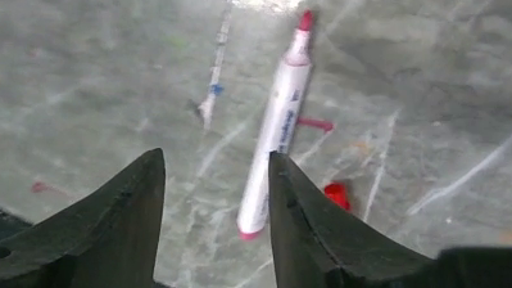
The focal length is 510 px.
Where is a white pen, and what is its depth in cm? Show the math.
Position in the image: (289, 89)
Opposite edges: (263, 121), (293, 129)
Apparent span = sqrt((293 - 263)^2 + (129 - 121)^2) = 31 px
Real span: about 1.3 cm
Distance from the camera = focal length * real span / apparent span = 510 * 1.3 / 31 = 21.4 cm
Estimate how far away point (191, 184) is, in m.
0.25
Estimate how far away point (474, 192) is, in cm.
20.1
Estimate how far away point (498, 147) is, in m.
0.19
